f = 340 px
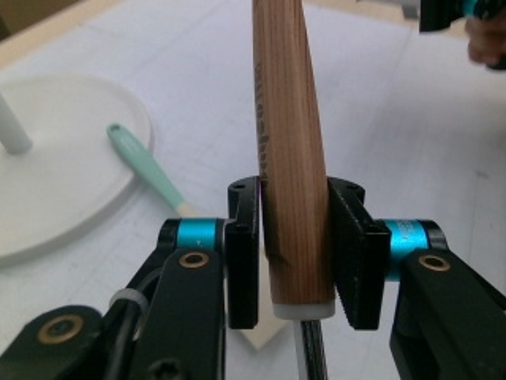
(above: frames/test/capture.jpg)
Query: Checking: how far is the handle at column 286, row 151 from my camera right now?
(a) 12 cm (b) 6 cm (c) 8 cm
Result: c
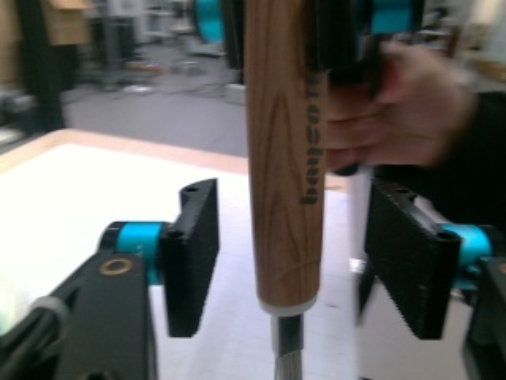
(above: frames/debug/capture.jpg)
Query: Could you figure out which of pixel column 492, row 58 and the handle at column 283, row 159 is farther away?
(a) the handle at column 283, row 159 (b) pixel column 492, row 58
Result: b
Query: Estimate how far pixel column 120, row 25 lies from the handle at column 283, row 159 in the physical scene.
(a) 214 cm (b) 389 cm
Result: b
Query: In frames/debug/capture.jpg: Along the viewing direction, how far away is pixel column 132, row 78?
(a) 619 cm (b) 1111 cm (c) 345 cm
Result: c
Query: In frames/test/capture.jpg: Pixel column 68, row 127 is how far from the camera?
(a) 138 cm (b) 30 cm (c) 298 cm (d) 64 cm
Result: b
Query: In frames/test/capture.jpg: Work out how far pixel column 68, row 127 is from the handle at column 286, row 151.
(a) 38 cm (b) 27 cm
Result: b
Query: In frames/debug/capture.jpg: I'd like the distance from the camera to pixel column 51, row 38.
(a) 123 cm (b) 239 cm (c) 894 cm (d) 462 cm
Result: a
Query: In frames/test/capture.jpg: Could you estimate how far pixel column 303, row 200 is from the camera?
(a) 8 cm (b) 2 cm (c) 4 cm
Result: a
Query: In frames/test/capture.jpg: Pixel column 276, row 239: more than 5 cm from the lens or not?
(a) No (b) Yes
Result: b
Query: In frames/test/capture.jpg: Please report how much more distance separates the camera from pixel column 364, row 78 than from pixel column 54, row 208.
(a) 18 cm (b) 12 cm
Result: b
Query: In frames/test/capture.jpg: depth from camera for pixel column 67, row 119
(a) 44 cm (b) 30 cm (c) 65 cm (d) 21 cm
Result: b
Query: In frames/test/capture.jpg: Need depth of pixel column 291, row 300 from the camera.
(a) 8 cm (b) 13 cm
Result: a
